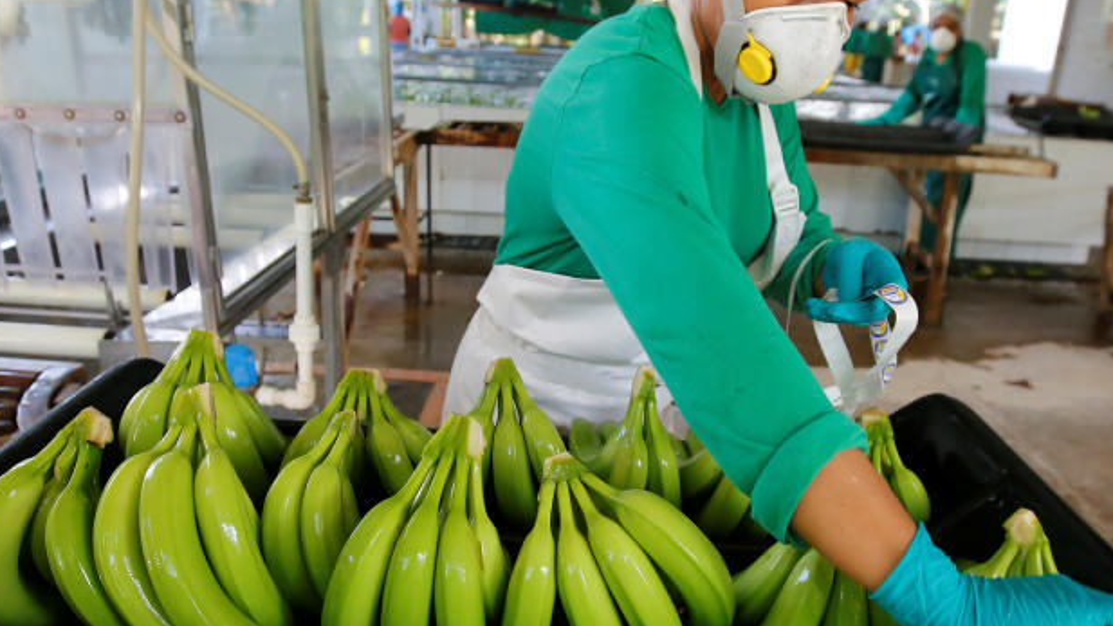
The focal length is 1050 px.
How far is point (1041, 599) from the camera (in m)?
0.697
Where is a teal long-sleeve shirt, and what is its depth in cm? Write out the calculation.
Pixel: (680, 246)
Endpoints: (579, 40), (803, 491)
Size in the image = √((803 − 579)² + (491 − 40)²) = 504 px
Physical size ≈ 40.3 cm
Depth = focal length × physical size / size in the image = 1050 × 40.3 / 504 = 84.0 cm
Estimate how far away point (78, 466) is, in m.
0.801
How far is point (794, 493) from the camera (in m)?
0.732
